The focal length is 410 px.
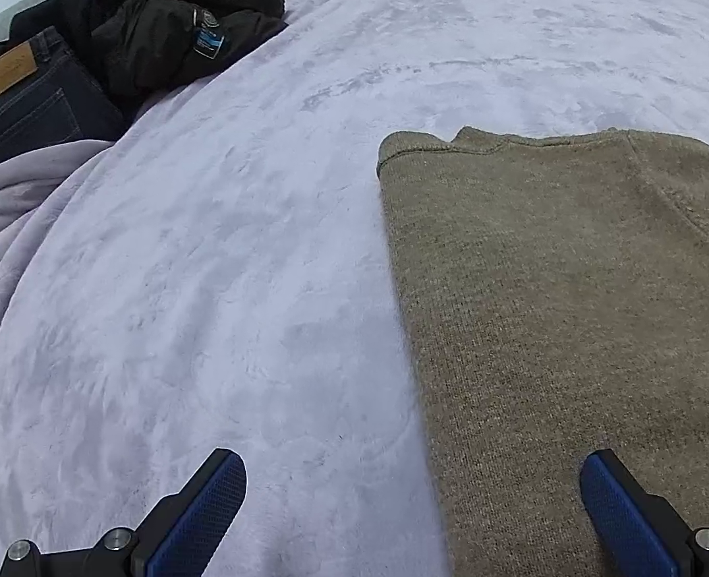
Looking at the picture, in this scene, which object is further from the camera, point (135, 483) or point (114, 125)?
point (114, 125)

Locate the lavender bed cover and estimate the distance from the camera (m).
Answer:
(210, 280), 0.251 m

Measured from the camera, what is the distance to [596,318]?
0.413ft

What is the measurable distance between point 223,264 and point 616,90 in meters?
0.357

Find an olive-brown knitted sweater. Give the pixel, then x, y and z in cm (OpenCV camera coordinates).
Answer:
(594,334), at (8.1, 1.4, 12.1)

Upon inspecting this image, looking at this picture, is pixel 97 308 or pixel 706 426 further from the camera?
pixel 97 308

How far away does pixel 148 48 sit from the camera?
46.4cm

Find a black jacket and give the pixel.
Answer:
(165, 23)

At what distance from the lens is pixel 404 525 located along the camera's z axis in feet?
0.437

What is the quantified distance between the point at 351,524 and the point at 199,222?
0.244 meters

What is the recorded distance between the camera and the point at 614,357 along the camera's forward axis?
0.113m

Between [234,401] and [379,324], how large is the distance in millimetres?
80

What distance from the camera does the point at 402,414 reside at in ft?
0.525

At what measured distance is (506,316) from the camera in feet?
0.449

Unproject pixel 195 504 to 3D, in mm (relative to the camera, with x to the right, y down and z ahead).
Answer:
(-39, 48, 80)

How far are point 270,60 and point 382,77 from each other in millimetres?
232

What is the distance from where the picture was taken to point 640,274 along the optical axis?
136 millimetres

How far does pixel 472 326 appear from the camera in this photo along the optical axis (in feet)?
0.457

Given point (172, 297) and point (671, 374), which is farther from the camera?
point (172, 297)

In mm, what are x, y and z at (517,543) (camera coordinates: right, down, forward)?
(42, 67, 86)
